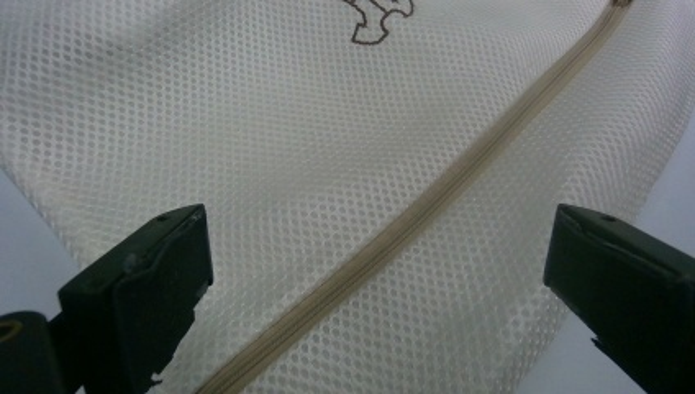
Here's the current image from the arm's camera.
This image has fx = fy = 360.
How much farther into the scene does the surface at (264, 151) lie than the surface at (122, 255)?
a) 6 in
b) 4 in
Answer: b) 4 in
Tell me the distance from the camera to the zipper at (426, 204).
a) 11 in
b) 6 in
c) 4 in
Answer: b) 6 in
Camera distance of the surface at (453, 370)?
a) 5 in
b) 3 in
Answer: a) 5 in
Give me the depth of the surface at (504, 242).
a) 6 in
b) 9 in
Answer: a) 6 in
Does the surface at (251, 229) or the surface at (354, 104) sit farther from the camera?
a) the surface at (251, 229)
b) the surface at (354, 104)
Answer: b) the surface at (354, 104)
